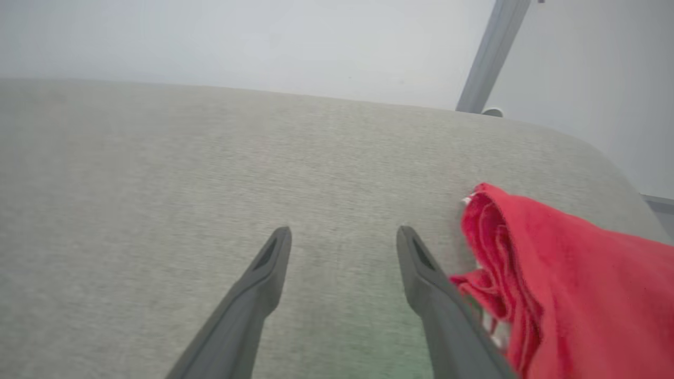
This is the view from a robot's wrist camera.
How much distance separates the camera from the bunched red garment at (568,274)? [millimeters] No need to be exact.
122
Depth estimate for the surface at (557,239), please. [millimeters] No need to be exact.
131
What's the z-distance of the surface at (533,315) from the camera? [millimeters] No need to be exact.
115
